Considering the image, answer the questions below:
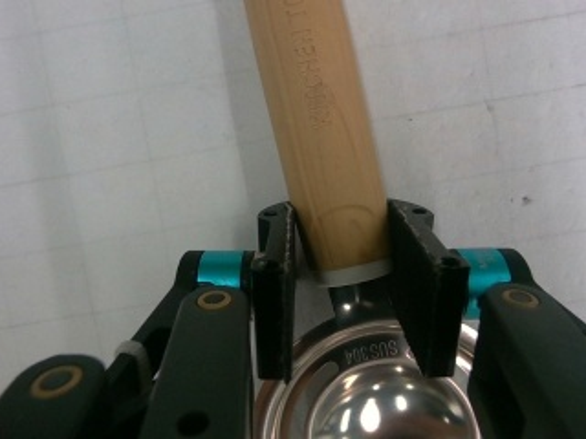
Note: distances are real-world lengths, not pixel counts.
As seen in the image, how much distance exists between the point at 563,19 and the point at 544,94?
0.81 inches

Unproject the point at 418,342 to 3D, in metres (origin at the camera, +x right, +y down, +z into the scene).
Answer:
(0.024, 0.023, 0.075)

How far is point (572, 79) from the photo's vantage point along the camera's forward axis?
0.350 ft

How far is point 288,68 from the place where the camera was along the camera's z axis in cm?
8.2

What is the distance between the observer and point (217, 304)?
6.1 centimetres

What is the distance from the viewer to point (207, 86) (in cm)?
11.0

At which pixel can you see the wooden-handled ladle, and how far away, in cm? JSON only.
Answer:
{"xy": [334, 138], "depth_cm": 8.0}

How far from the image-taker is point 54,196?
0.112m

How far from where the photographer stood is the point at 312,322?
10.2 cm

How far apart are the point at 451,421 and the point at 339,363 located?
0.099 feet

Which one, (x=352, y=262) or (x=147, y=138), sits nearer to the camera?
(x=352, y=262)

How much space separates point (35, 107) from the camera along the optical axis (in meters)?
0.111

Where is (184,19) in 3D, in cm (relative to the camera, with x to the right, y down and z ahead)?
(-3.0, -5.5, 10.9)

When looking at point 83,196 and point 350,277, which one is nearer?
point 350,277

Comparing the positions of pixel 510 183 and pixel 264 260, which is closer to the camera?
pixel 264 260

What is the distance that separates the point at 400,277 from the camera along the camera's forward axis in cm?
8.2

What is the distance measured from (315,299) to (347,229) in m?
0.027
